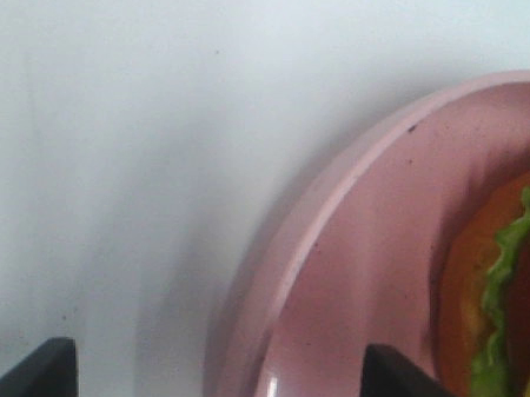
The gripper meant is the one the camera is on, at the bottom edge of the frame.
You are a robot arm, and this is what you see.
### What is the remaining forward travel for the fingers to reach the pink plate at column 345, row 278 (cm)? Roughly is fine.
Approx. 4 cm.

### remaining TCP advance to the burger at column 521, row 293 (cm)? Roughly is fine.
Around 3 cm to go.

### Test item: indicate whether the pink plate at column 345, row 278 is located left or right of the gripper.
That's right.

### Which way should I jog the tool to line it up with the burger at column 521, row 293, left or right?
Looks like right.

